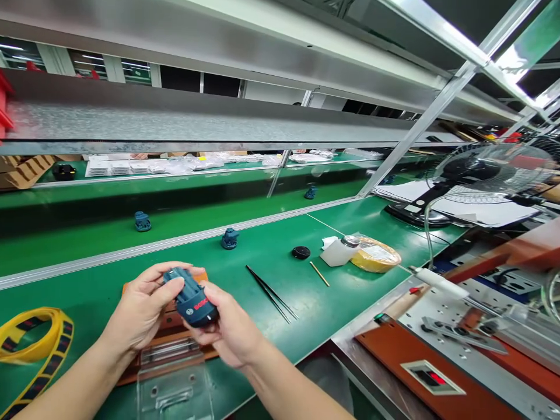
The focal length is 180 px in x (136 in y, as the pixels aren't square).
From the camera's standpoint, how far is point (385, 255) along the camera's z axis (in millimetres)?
659

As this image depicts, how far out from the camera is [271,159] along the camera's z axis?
147.5 cm

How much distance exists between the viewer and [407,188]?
1390mm

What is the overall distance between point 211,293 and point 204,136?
0.42 metres

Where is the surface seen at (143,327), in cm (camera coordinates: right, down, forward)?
(-14.8, 17.5, 17.4)

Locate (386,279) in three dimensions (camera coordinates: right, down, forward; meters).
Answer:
(0.278, 0.257, 0.635)

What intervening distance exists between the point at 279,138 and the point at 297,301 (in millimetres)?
573

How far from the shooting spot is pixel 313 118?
0.78 meters

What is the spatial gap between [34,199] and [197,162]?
0.87m

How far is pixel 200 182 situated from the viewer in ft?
5.26

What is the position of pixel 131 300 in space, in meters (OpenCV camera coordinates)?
(-0.174, 0.146, 0.184)

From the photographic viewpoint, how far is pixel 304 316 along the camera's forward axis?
0.44m

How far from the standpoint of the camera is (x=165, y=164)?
3.098 ft

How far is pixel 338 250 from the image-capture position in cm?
57.5

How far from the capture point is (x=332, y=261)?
1.969 feet
